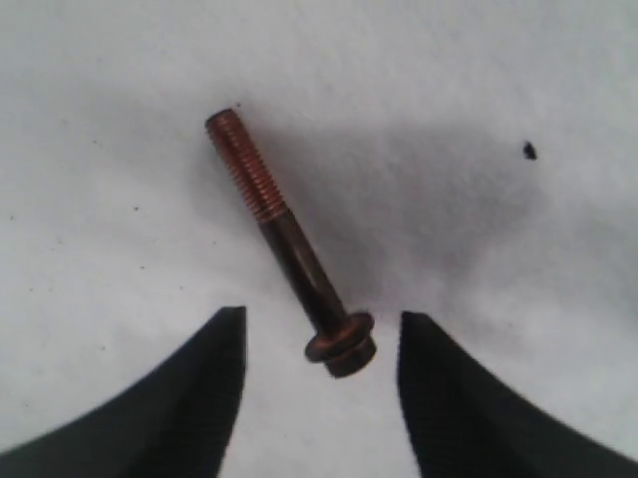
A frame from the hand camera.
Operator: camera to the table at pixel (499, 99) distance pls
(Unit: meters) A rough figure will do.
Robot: It's about 0.11 m away.
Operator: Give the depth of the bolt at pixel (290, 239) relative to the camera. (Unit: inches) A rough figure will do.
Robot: That's 5 in.
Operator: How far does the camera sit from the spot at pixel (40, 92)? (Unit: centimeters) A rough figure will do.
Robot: It's 15 cm away.
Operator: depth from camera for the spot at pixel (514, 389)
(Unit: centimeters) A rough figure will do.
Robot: 8 cm, roughly.
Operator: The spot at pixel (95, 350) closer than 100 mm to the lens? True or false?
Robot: false
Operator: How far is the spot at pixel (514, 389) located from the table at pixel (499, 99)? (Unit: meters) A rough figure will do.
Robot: Straight line: 0.06 m.
